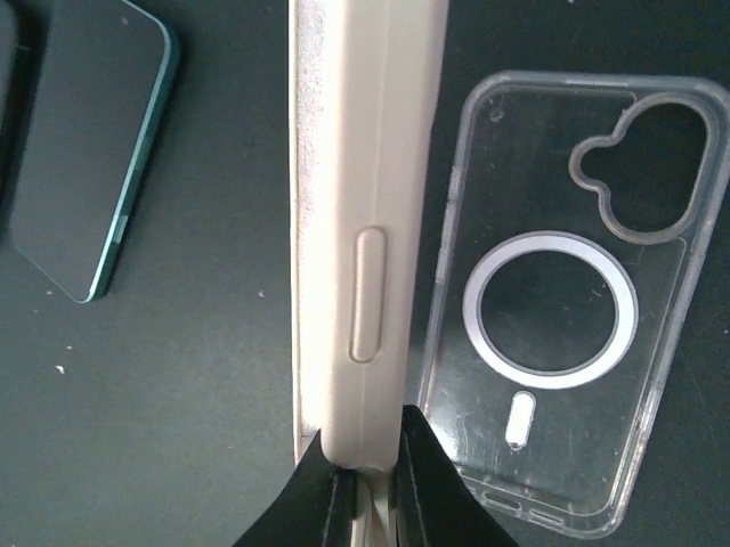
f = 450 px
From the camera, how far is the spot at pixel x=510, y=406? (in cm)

16.3 cm

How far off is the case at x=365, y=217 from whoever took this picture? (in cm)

4.9 cm

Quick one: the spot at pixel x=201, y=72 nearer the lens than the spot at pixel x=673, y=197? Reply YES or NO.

NO

